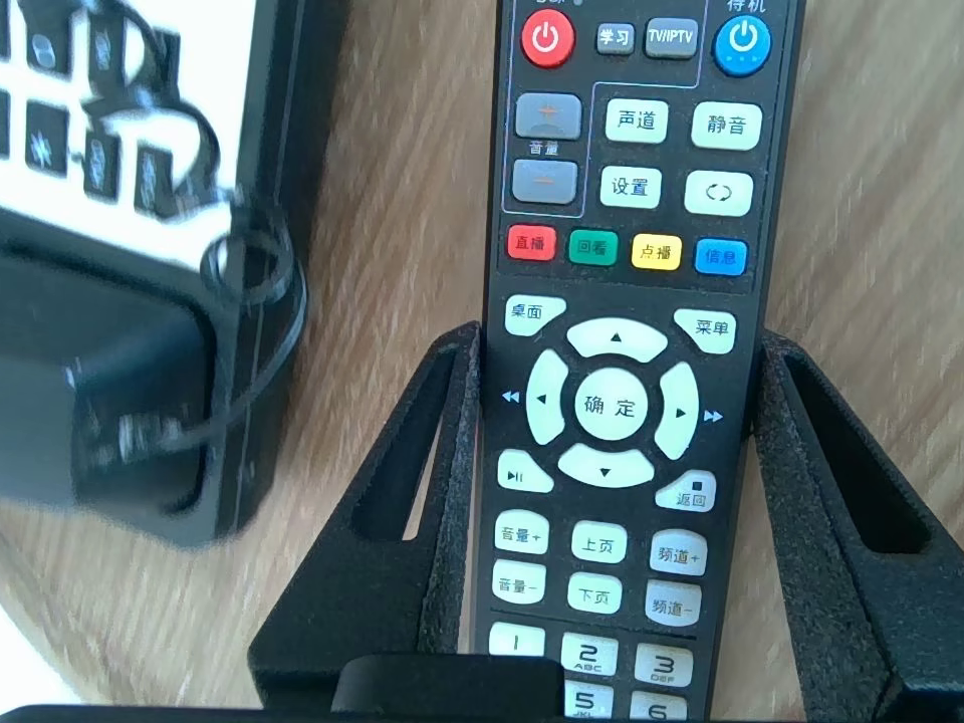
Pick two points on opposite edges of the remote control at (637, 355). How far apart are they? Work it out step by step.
Real size ≈ 4.8 cm
Endpoints: (484, 347), (755, 362)
Apparent size = sqrt((755 - 484)^2 + (362 - 347)^2) = 271 px
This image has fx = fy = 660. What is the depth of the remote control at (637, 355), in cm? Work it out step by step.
Depth = focal length * real size / apparent size = 660 * 4.8 / 271 = 11.7 cm
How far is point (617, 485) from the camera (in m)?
0.122
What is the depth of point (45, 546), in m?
0.244
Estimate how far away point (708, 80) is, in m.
0.106
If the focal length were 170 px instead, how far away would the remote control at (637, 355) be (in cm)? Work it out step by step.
Depth = focal length * real size / apparent size = 170 * 4.8 / 271 = 3.0 cm
